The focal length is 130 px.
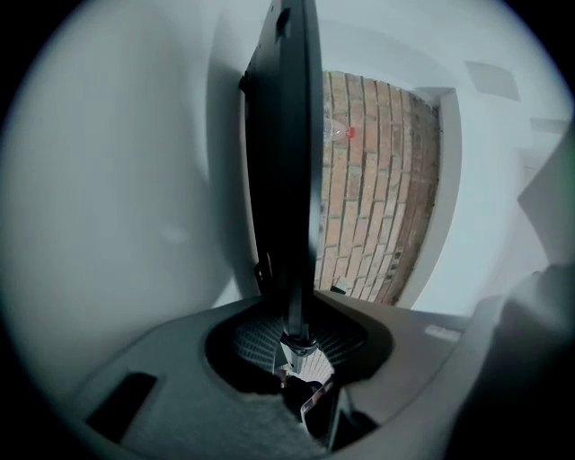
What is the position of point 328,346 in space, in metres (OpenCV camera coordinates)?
(0.026, 0.079, 0.072)

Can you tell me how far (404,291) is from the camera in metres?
0.619

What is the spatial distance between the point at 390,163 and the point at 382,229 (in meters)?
0.275

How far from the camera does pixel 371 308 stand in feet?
0.198

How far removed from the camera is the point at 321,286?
2.080ft

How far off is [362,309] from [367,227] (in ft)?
1.792

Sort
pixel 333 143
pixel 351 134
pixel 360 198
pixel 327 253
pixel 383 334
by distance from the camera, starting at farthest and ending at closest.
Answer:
pixel 327 253 > pixel 360 198 > pixel 333 143 > pixel 351 134 > pixel 383 334

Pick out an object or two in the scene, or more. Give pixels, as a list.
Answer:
- computer monitor (289, 161)

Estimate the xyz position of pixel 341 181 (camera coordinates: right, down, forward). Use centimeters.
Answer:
(18.7, -17.4, 45.9)

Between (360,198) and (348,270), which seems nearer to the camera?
(360,198)

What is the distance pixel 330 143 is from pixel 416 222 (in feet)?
1.788

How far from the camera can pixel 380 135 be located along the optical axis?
0.391 metres

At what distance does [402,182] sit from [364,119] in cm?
29.7

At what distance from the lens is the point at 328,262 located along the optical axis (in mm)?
583

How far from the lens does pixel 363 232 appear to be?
531 millimetres

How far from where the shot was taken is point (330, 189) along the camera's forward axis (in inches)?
18.51

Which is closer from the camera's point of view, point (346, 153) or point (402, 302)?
point (346, 153)

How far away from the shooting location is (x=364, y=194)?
1.557 feet
